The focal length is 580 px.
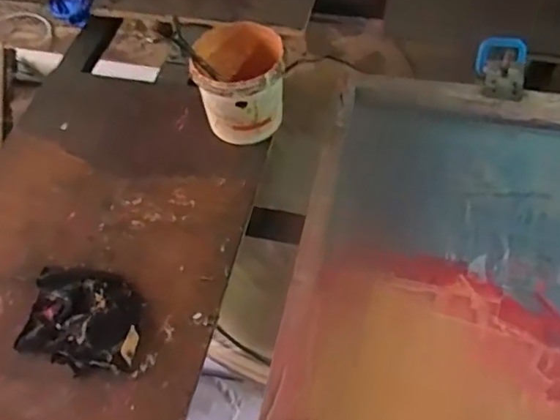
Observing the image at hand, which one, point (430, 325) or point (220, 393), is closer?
point (430, 325)

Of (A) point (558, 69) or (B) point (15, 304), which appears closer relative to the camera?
(B) point (15, 304)

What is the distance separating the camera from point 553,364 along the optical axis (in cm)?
64.0

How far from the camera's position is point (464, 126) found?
2.890ft

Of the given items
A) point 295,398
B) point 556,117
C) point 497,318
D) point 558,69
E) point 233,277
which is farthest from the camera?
point 558,69

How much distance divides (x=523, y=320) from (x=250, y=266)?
2.238 ft

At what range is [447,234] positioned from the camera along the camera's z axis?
2.430ft

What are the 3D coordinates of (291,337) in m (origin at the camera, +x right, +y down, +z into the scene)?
(0.013, 0.141, 0.641)

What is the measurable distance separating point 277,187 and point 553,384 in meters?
0.938

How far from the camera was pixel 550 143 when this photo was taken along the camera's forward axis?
2.748 feet

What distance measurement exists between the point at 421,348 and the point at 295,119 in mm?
1122

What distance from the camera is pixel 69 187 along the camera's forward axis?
2.619 ft

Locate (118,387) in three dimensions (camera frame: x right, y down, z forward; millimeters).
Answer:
(-182, 200, 648)

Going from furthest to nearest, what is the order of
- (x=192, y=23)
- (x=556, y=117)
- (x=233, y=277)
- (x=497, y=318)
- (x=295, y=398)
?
1. (x=233, y=277)
2. (x=192, y=23)
3. (x=556, y=117)
4. (x=497, y=318)
5. (x=295, y=398)

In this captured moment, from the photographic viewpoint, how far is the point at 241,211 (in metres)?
0.784

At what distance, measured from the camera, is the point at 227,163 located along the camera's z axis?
827 millimetres

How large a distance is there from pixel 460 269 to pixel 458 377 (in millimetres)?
132

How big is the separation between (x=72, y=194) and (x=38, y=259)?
103mm

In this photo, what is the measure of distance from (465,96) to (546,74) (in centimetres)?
88.0

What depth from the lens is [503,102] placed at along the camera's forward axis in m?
0.844

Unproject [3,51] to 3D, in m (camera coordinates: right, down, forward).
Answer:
(-1.077, -0.617, 2.218)

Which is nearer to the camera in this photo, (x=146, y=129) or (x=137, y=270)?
(x=137, y=270)

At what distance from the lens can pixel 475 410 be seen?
0.627 meters
